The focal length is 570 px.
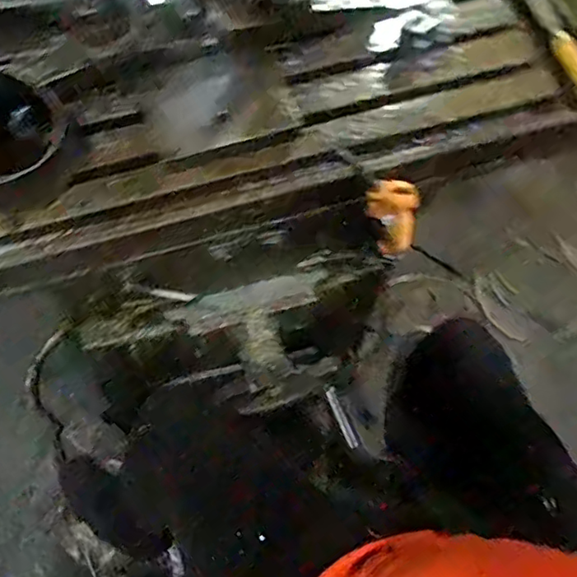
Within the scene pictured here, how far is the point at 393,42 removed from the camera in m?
0.582

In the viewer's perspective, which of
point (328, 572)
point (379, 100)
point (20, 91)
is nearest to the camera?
point (20, 91)

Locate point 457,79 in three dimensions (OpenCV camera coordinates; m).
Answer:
(0.156, -0.198, 0.587)

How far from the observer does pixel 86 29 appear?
1.602 ft

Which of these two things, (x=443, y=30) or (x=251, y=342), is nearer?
(x=443, y=30)

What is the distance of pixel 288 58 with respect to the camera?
0.561 m

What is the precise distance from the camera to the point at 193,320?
0.636 metres

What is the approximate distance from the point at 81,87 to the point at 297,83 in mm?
201

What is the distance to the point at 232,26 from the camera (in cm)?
53.6

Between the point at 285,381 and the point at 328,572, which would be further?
the point at 285,381

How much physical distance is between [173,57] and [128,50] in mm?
40

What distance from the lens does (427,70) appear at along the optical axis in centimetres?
58.3

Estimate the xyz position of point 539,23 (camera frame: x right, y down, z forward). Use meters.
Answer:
(0.246, -0.264, 0.635)

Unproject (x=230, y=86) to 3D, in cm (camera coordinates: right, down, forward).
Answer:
(-5.8, -18.6, 54.0)

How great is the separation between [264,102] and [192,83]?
7.0cm

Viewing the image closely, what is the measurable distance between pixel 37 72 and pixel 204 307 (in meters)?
0.288

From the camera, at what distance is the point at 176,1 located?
1.677 feet

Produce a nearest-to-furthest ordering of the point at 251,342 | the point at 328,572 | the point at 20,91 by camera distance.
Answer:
1. the point at 20,91
2. the point at 328,572
3. the point at 251,342

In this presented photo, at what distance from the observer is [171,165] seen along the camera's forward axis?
53.7 cm

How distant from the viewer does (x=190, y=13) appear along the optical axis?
0.518 metres

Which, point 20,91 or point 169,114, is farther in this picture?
point 169,114

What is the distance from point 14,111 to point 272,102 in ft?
0.765

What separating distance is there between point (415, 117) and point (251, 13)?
17.9 centimetres
